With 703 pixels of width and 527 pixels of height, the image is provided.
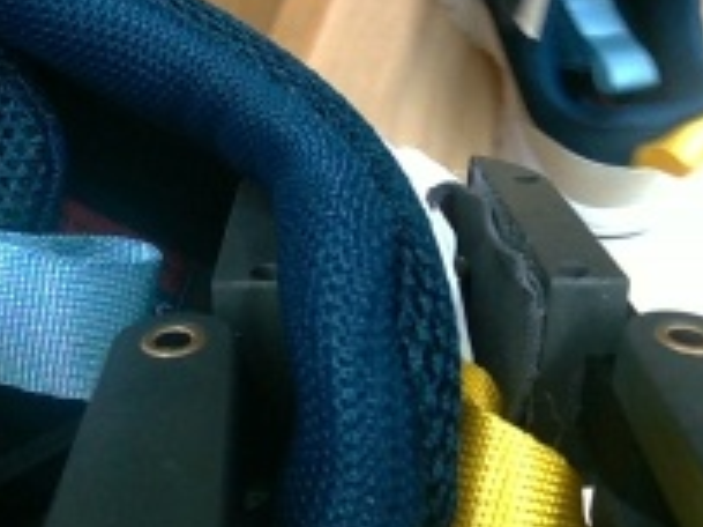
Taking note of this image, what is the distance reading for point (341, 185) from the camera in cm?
8.7

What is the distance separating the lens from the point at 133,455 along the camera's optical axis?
2.45 inches

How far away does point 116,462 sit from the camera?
2.43 inches

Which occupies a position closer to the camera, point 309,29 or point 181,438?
point 181,438

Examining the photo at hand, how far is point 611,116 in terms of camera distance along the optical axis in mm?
265

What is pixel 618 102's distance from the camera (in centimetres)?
29.7

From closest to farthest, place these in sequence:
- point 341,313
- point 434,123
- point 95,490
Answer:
point 95,490 < point 341,313 < point 434,123

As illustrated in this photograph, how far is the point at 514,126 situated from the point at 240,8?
15.2cm

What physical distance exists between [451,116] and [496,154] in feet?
0.095

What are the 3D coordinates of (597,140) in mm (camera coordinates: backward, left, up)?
(-273, -89, 45)

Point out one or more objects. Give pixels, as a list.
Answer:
- padded navy heel collar [368,258]

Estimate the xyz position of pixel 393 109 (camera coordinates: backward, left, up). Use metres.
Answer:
(-0.368, -0.020, 0.076)

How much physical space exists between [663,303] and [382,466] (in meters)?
0.307

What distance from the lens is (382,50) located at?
1.223 feet

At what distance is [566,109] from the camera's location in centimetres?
27.8

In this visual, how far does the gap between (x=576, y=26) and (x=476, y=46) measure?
7.2cm

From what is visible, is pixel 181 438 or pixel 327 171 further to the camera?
pixel 327 171

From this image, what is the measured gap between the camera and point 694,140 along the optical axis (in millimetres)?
242
